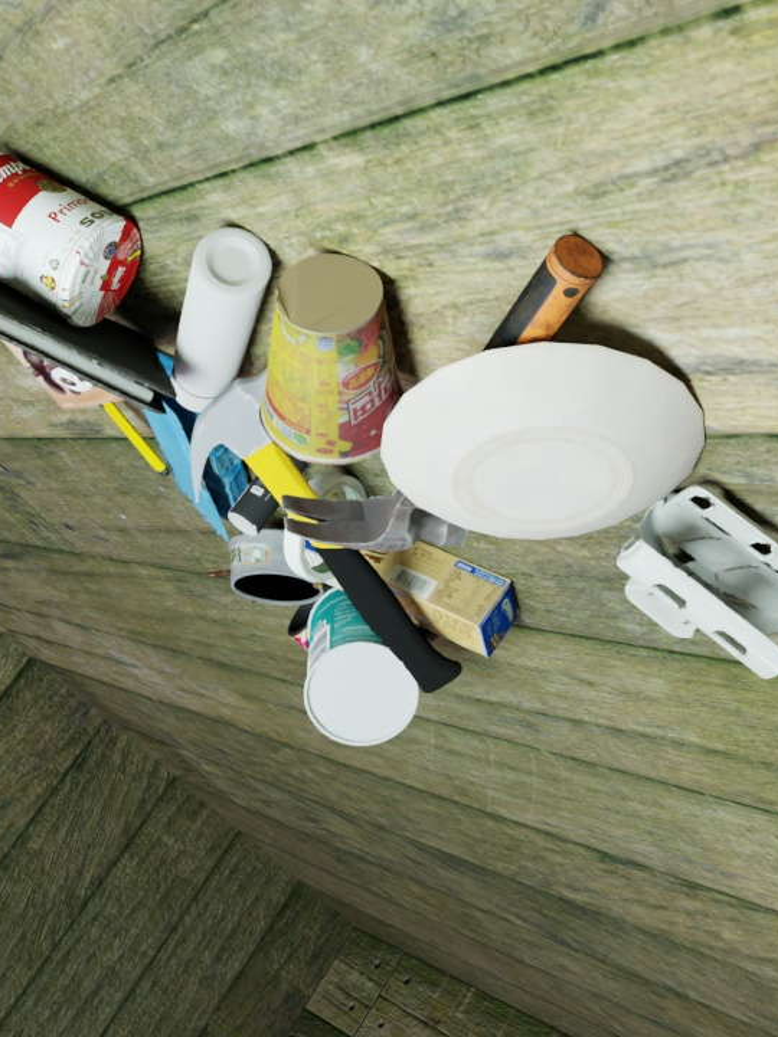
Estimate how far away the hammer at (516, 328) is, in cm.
80.5
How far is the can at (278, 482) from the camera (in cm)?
113.5
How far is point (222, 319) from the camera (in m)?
0.950
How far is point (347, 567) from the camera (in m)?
1.044
